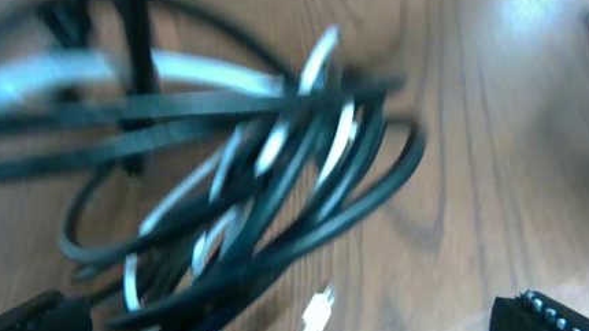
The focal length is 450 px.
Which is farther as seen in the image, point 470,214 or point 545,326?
point 470,214

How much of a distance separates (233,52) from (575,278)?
33.0cm

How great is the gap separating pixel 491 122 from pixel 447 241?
0.112 m

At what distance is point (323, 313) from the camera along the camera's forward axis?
0.942 feet

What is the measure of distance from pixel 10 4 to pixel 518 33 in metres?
0.542

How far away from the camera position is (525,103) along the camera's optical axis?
1.184 feet

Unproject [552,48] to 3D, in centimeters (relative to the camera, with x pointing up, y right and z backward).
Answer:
(10.4, 22.8, -39.0)

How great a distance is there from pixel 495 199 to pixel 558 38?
7.22 inches

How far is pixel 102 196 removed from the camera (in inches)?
13.82

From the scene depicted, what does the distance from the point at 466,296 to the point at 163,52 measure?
1.118 feet

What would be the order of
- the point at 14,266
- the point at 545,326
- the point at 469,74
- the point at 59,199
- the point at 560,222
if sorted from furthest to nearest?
the point at 469,74 > the point at 59,199 > the point at 14,266 > the point at 560,222 > the point at 545,326

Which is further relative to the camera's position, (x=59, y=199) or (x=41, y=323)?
(x=59, y=199)

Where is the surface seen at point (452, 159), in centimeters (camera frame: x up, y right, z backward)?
(0.5, 12.1, -34.0)

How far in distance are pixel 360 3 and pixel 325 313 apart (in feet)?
1.003

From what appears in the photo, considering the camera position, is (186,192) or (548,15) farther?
(548,15)

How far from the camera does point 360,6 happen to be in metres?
0.441

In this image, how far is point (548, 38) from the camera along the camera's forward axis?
0.396 metres

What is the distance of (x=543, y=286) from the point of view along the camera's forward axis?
284 mm

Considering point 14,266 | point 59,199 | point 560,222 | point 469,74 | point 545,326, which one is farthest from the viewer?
point 469,74

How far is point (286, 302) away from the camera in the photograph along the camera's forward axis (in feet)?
0.962

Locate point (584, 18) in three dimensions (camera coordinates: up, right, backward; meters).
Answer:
(0.136, 0.268, -0.406)

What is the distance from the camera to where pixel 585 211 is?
1.008 feet

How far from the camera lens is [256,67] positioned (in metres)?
0.409
